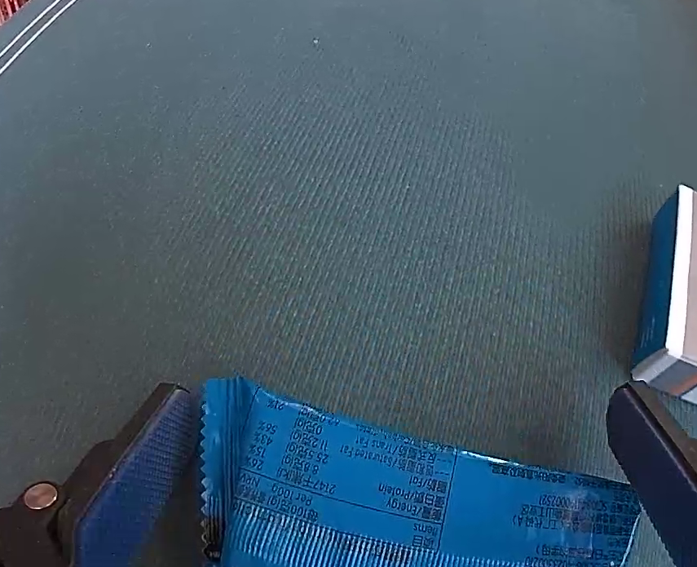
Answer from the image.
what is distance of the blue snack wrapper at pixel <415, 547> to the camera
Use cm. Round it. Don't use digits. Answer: Nine centimetres.
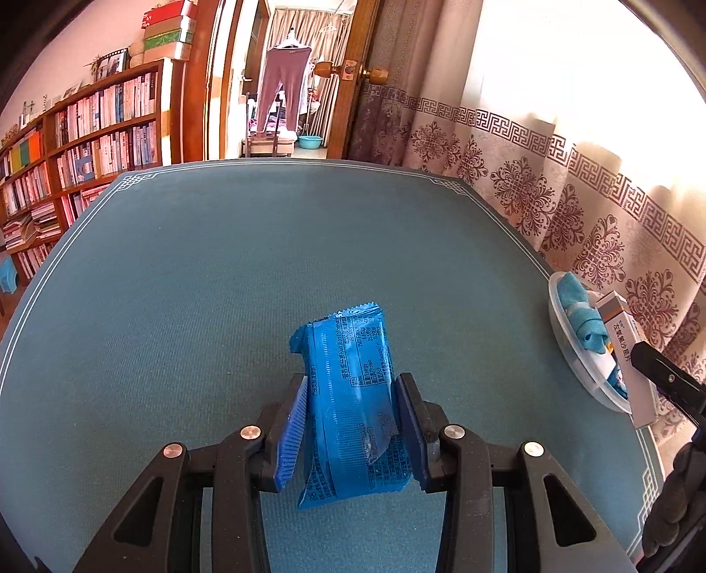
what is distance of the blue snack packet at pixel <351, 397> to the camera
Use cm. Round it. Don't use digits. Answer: Twelve centimetres.
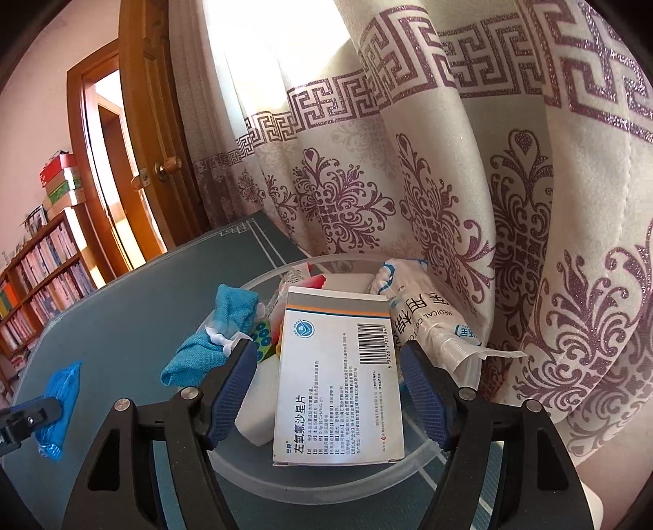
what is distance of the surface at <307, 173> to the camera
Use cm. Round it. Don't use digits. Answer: Twenty-five centimetres.
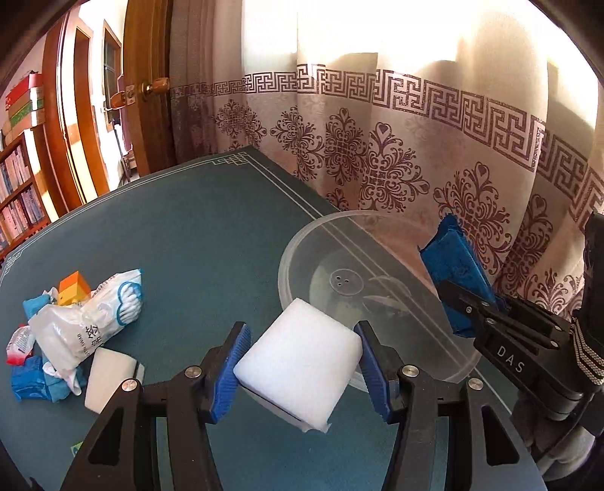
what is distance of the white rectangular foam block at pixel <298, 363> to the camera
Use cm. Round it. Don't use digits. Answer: Nine centimetres.
